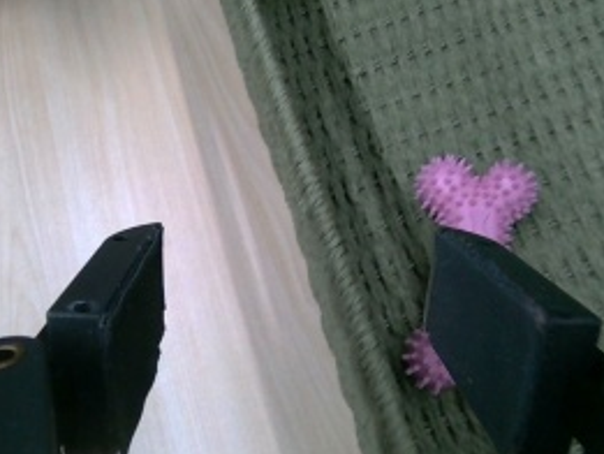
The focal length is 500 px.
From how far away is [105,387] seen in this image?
0.07 meters

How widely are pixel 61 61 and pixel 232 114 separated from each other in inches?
5.31

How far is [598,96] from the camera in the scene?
11.91 inches

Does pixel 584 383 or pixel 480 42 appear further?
pixel 480 42

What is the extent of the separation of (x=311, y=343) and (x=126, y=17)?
0.26 meters

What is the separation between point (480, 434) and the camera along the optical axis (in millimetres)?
252

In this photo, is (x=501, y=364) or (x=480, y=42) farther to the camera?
(x=480, y=42)

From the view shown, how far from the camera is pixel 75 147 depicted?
0.32 m

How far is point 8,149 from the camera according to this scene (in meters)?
0.32

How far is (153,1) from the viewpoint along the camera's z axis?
0.35 metres

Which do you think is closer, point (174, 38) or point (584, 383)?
point (584, 383)

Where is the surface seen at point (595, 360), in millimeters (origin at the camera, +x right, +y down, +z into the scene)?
(40, 18, 74)

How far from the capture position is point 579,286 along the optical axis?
0.893ft

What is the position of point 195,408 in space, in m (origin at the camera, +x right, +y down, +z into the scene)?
(-0.057, 0.097, 0.266)

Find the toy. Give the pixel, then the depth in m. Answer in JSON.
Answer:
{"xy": [477, 195], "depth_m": 0.258}

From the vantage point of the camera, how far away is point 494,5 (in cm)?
32.3

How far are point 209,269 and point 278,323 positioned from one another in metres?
0.05
